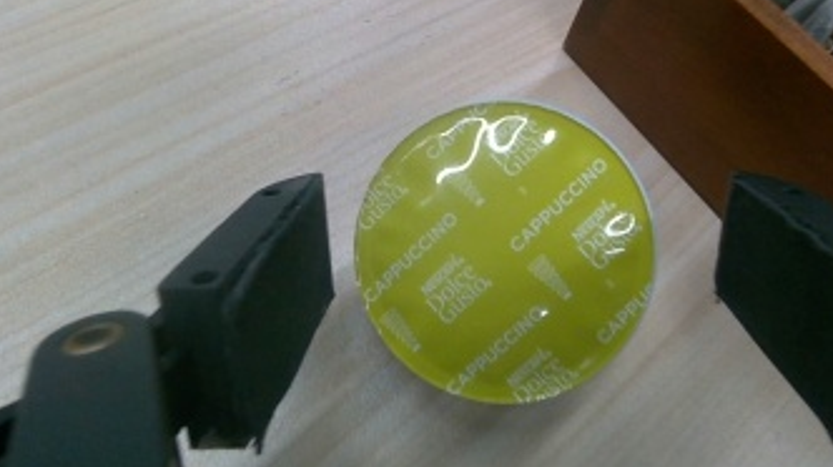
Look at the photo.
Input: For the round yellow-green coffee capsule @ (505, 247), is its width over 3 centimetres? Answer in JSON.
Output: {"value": true}
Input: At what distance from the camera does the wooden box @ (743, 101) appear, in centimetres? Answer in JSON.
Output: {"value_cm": 12.0}
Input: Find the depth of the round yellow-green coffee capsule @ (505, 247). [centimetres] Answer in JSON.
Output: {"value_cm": 9.6}
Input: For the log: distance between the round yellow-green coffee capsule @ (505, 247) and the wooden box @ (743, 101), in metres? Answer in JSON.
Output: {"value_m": 0.066}
